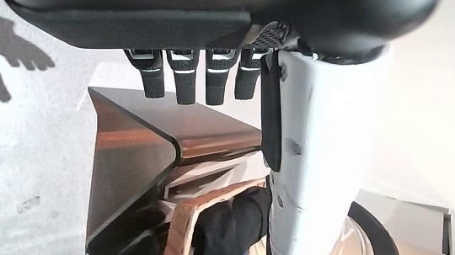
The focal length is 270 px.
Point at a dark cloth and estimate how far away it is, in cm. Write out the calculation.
Position in the image: (228, 227)
Edges: (218, 204), (243, 254)
Apparent size = √((243 − 218)² + (254 − 204)²) = 56 px
True size ≈ 8.6 cm
Depth = focal length × true size / apparent size = 270 × 8.6 / 56 = 41.5 cm
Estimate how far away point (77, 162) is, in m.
0.661
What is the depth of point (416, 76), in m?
1.501
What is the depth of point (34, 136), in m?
0.585
